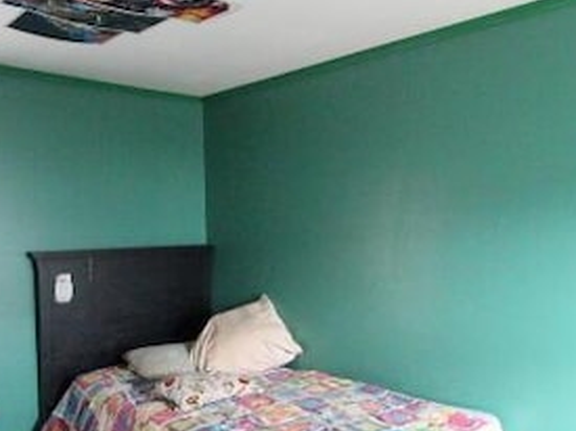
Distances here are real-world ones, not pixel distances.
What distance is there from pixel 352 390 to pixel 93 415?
1322 millimetres

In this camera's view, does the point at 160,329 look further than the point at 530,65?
Yes

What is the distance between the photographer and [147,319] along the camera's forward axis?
385cm

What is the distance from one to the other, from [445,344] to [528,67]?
49.1 inches

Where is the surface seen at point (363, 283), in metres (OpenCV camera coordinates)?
(0.39, 0.37, 3.28)

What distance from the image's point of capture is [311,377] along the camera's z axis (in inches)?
131

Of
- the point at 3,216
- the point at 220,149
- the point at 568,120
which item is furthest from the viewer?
the point at 220,149

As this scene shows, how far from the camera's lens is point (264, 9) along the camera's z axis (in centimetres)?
268

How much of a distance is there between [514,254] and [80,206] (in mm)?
2387

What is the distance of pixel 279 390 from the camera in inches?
121

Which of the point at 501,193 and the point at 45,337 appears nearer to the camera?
the point at 501,193

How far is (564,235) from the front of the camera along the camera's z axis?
8.37 feet

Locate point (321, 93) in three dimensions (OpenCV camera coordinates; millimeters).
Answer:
(181, -662, 3566)

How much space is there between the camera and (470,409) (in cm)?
275

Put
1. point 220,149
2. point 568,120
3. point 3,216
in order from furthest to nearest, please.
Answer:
point 220,149, point 3,216, point 568,120

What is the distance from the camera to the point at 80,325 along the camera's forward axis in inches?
140

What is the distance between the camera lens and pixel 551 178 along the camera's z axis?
8.56 ft

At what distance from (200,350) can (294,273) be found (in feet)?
2.32

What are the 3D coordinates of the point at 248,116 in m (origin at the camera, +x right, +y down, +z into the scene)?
(-0.25, -0.61, 4.01)

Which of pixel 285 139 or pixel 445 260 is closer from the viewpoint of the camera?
pixel 445 260

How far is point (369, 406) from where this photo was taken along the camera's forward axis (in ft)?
9.07

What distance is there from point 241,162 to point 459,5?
1.76 metres

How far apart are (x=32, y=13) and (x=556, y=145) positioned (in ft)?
7.22
